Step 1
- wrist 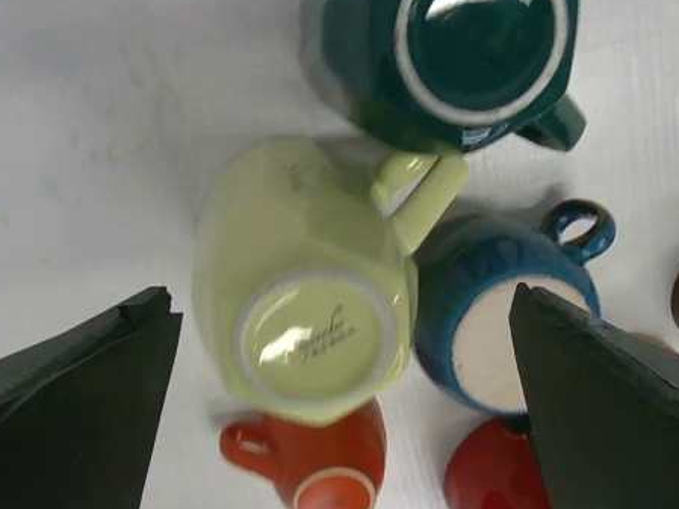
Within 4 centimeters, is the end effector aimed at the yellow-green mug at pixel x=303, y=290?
yes

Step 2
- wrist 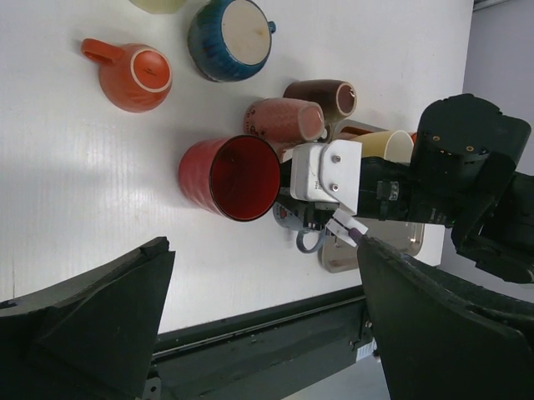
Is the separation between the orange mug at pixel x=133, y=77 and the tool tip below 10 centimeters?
no

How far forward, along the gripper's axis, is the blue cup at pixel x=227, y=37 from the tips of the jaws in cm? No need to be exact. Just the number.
25

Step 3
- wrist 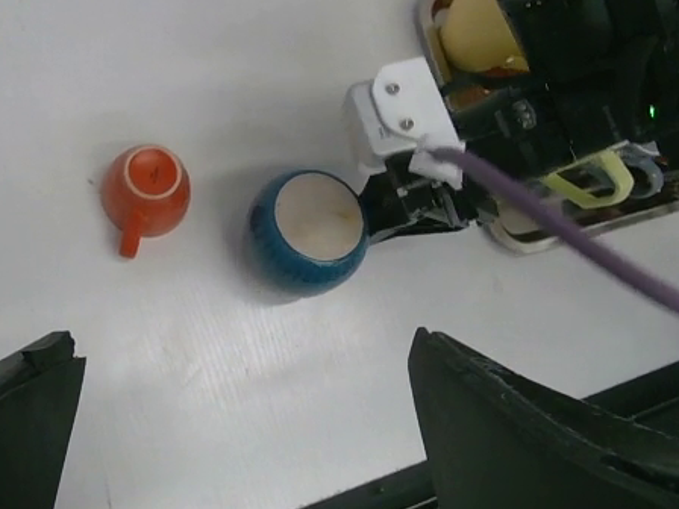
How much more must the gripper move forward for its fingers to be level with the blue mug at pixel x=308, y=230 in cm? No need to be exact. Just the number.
19

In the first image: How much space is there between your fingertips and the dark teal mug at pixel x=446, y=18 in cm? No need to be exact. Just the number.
8

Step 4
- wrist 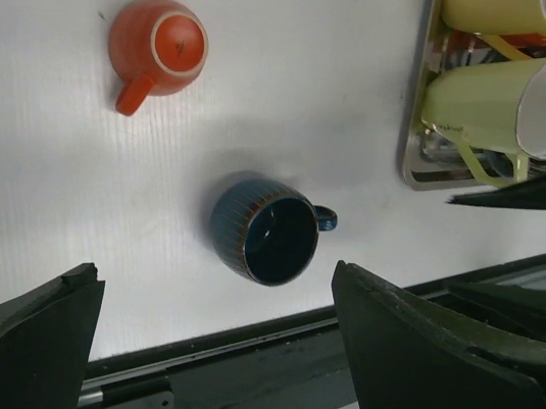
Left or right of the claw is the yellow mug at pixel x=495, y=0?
right

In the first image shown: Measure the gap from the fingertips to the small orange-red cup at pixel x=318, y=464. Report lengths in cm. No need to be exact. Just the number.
14

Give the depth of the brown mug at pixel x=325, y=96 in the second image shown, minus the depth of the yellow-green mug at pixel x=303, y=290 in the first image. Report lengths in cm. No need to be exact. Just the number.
24

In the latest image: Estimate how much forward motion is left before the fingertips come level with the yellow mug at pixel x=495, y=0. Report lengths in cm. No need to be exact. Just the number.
28

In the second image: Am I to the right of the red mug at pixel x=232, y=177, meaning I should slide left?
yes

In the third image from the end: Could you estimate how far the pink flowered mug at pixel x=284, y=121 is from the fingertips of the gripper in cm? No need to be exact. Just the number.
25

